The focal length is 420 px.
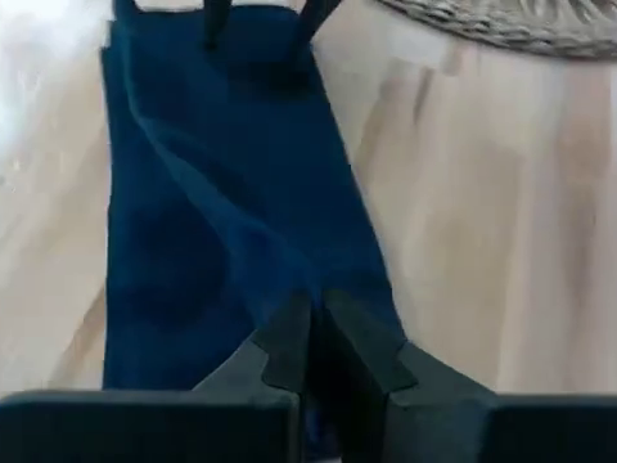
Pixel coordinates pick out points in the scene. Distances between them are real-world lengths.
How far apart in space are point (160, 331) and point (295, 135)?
0.398ft

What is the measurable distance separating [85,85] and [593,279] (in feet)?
0.940

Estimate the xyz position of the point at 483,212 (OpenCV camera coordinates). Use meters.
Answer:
(0.090, -0.010, 0.224)

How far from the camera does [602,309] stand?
0.209 metres

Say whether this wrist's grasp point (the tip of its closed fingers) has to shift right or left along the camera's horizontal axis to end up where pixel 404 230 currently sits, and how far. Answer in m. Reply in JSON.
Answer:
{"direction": "right", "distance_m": 0.047}

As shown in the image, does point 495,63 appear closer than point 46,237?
No

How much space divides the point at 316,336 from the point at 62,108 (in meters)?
0.206

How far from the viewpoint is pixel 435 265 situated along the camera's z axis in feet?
0.682

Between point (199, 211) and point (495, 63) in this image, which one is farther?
point (495, 63)

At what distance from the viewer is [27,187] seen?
0.195m

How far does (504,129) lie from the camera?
0.251 meters

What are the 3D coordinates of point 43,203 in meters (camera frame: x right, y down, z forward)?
(-0.130, -0.014, 0.193)

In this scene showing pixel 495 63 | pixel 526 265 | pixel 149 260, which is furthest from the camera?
pixel 495 63

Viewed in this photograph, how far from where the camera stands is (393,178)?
0.226 m

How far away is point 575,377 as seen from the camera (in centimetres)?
19.3

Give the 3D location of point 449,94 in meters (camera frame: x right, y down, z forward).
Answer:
(0.083, -0.082, 0.257)

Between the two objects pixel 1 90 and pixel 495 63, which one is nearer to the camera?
pixel 1 90

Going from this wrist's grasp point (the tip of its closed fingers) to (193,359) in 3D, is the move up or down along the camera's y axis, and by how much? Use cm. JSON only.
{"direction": "down", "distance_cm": 3.3}

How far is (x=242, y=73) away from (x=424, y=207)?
125mm

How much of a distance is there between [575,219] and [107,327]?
0.237 m

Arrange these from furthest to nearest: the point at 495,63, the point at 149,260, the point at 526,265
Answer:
the point at 495,63 > the point at 526,265 > the point at 149,260

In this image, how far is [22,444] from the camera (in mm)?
34

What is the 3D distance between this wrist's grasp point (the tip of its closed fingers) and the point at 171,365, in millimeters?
87

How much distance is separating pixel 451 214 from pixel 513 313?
5.5 cm

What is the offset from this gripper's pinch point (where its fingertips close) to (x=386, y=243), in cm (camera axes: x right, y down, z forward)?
(3.7, -1.4, 9.9)

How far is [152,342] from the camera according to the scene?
16.8 cm

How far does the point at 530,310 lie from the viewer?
20.4cm
